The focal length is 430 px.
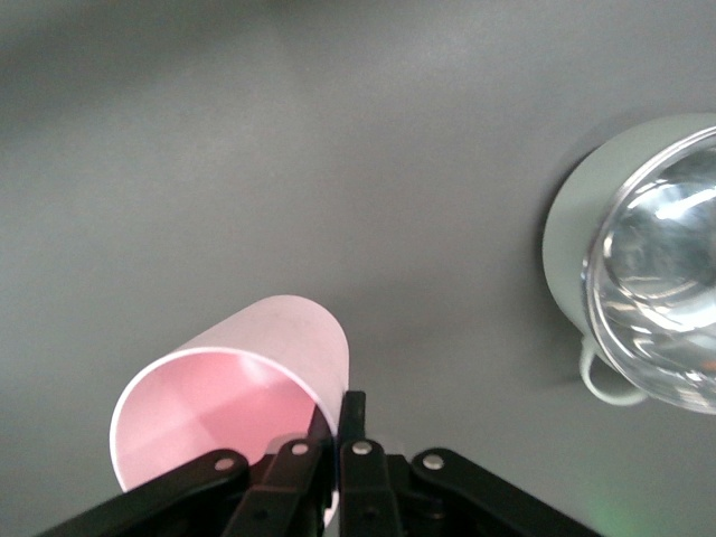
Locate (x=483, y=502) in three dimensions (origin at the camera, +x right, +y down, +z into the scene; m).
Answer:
(0.027, 0.051, 0.093)

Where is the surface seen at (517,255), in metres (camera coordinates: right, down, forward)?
(0.177, -0.016, 0.489)

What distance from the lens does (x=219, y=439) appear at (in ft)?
0.578

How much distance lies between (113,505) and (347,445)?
5.7 centimetres

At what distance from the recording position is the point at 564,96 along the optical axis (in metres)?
0.437

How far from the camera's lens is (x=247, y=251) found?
0.517 m

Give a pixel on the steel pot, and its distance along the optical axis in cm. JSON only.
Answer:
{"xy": [563, 241], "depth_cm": 41.2}

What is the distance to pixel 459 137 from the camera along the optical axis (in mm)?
458

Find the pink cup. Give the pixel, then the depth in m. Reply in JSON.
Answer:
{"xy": [241, 375], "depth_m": 0.195}

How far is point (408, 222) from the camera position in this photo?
1.604 ft

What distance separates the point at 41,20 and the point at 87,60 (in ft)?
0.187

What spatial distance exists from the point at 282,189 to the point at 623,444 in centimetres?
53.0

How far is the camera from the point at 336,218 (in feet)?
1.626

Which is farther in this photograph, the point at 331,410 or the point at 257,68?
the point at 257,68

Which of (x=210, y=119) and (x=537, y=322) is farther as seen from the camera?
(x=537, y=322)

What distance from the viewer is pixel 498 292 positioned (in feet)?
1.652

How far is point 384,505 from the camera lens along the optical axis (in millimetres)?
88

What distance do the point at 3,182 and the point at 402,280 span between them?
0.493 m

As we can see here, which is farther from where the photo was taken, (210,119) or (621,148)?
(210,119)
